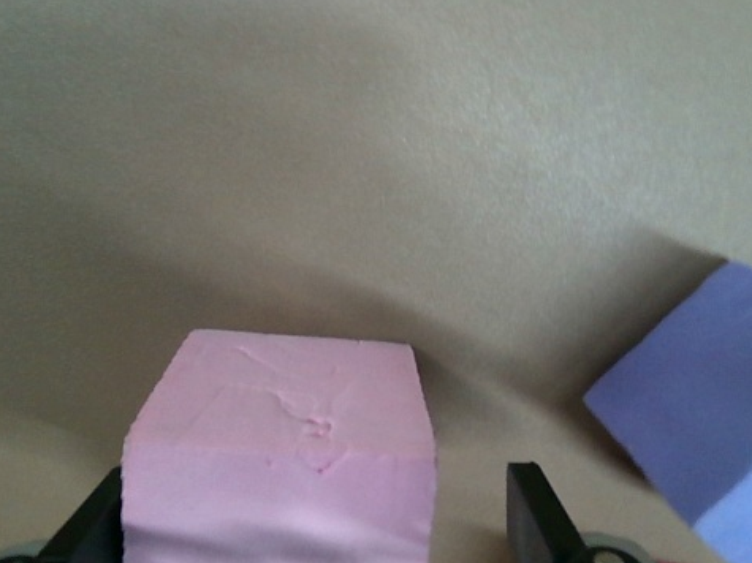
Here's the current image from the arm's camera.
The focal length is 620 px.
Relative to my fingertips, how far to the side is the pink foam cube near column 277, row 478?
0.7 cm left to line up with the pink foam cube near column 277, row 478.
